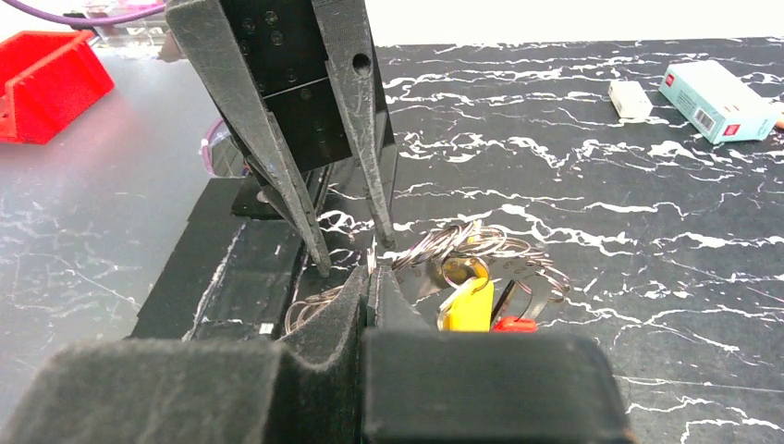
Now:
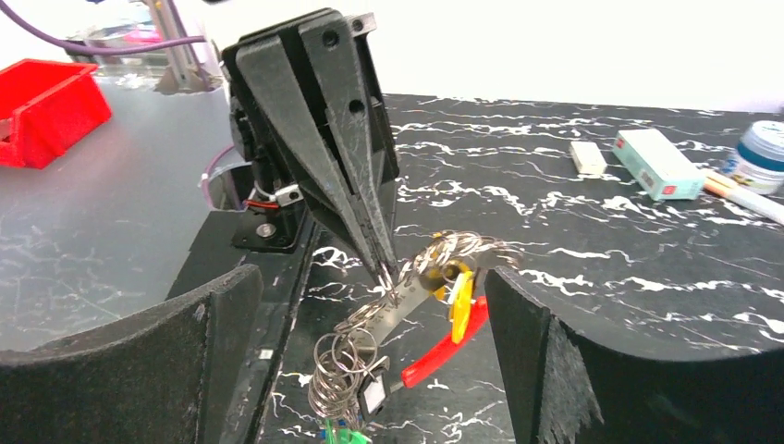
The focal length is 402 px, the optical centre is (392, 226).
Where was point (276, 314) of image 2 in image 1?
[278, 285]
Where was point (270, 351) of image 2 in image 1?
[270, 326]
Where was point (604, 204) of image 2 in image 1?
[650, 151]
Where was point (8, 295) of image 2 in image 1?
[8, 273]
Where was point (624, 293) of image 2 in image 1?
[676, 251]
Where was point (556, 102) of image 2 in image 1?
[591, 41]
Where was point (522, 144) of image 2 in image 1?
[553, 89]
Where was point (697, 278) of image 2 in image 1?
[768, 232]
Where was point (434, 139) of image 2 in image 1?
[453, 89]
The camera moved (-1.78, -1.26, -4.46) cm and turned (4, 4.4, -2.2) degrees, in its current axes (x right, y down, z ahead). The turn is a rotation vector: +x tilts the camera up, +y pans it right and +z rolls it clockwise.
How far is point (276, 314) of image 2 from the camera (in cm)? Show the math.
Same point in image 1: (278, 285)
Lens distortion: small
With the camera's turn undone = (278, 285) rotated by (-4, -4.4, 2.2) degrees = (239, 311)
Disparity in x = 239 - 276 = -37 px
Pixels from centre = 239 - 392 = -153 px
Depth = (focal length × move right - pixels from centre × move ahead) / disparity = (402 × (-1.78) - (-153) × (-4.46)) / (-37) = (-715.56 - 682.38) / (-37) = -1397.94 / (-37) = 37.8 cm
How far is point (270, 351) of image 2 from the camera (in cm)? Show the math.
Same point in image 1: (270, 326)
Lens distortion: small
With the camera's turn undone = (270, 326) rotated by (-4, -4.4, 2.2) degrees = (228, 354)
Disparity in x = 228 - 270 = -42 px
Pixels from centre = 228 - 392 = -164 px
Depth = (focal length × move right - pixels from centre × move ahead) / disparity = (402 × (-1.78) - (-164) × (-4.46)) / (-42) = (-715.56 - 731.44) / (-42) = -1447 / (-42) = 34.5 cm
